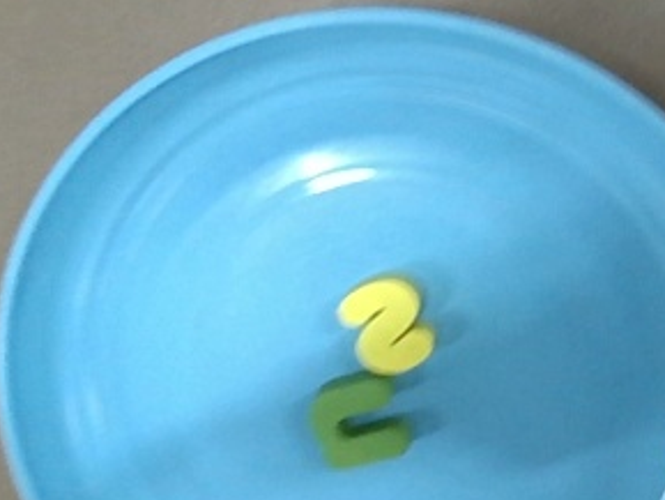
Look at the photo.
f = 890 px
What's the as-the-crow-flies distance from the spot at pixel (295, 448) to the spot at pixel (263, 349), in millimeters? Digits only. 29
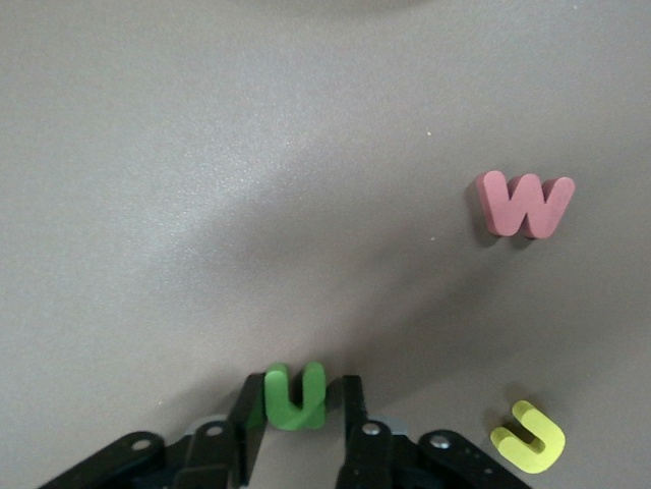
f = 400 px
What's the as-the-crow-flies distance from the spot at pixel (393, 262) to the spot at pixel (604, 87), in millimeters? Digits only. 106
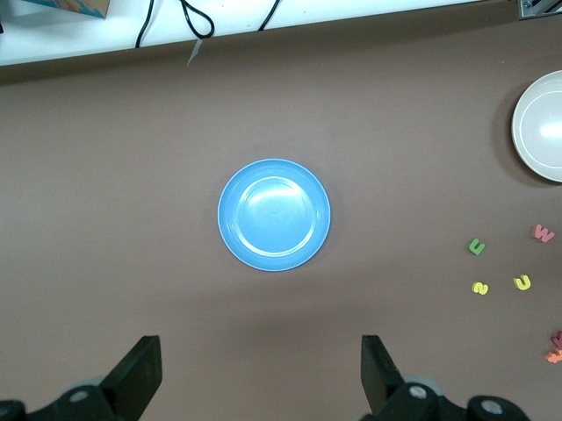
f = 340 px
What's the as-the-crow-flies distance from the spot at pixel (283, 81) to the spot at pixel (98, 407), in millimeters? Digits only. 599
